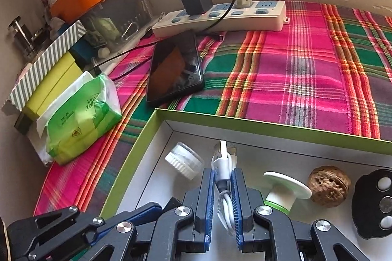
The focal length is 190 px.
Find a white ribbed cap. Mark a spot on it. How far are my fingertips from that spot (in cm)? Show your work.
Where the fingertips would meet: at (222, 178), depth ≈ 12.9 cm
White ribbed cap: at (184, 159), depth ≈ 13.2 cm
Forward = object depth - fingertip depth = 13.2 - 12.9 = 0.3 cm
Right of the fingertips ≈ -2.6 cm
Down from the fingertips ≈ -1.3 cm
Distance = sqrt(forward^2 + right^2 + down^2) = sqrt(0.3^2 + (-2.6)^2 + (-1.3)^2) = 2.9 cm
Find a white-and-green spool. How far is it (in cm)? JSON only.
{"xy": [285, 189], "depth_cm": 10.3}
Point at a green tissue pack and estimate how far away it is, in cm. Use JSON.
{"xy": [83, 117], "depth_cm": 19.0}
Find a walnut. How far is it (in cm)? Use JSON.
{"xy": [329, 186], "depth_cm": 9.5}
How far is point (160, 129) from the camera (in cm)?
16.6
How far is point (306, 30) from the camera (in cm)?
23.5
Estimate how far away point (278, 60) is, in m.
0.205
